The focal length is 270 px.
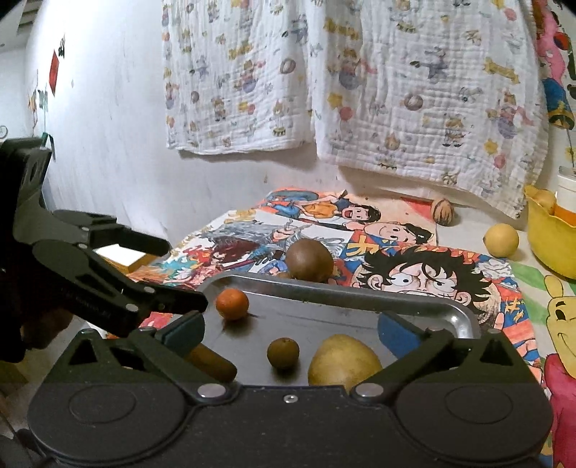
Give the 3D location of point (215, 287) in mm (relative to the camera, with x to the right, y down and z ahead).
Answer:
(-90, 47, 310)

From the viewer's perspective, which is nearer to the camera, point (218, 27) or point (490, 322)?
point (490, 322)

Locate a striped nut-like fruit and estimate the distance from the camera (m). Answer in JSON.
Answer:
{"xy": [443, 212], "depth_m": 0.442}

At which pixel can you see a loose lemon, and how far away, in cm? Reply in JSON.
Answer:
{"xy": [501, 239], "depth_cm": 32.2}

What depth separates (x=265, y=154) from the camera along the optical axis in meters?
0.643

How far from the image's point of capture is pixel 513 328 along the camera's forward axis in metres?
0.207

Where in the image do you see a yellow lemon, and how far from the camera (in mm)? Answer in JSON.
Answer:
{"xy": [344, 362], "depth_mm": 163}

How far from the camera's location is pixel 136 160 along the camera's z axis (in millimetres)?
942

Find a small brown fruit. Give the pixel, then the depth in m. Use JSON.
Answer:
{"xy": [283, 353], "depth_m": 0.212}

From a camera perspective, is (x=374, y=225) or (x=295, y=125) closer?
(x=374, y=225)

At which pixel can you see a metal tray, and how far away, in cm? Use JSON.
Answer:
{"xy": [324, 288], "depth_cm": 29.0}

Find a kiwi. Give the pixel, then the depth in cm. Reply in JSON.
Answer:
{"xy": [310, 261], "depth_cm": 31.8}

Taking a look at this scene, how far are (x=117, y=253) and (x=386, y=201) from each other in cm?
107.9

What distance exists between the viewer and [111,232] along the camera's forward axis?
8.12 inches

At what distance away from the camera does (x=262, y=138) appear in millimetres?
593

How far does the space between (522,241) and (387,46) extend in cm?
44.8

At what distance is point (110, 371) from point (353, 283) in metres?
0.305

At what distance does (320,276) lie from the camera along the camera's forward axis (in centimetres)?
31.6

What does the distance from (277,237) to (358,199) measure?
0.226m

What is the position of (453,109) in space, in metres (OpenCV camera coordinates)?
(0.293, -0.251, 0.374)

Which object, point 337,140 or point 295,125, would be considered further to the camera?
point 295,125

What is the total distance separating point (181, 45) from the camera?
0.571m

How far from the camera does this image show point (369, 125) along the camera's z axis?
45.6cm
